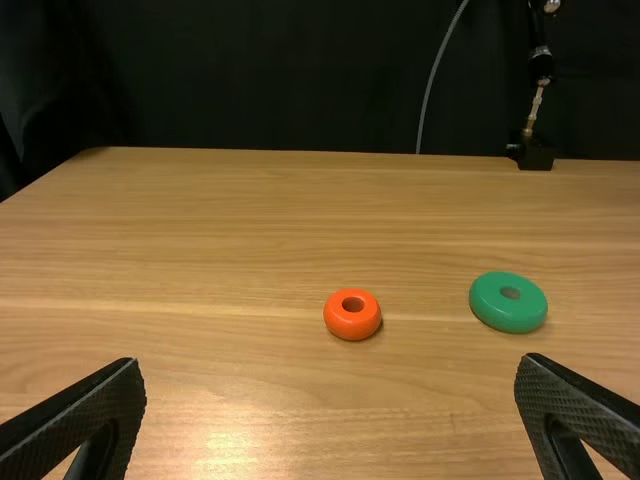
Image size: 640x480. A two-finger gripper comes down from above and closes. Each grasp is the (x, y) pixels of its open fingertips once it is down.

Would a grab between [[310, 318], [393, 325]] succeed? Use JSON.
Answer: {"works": true}

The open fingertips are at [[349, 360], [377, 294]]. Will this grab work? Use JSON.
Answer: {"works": true}

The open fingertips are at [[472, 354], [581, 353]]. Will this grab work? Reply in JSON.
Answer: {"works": false, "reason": "misses"}

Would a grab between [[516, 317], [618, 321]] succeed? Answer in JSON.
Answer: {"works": false, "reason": "finger_hits_object"}

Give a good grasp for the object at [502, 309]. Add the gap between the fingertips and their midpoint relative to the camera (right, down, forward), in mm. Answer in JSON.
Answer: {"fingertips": [[456, 289], [558, 326]], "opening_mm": 79, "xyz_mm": [146, 56, 314]}

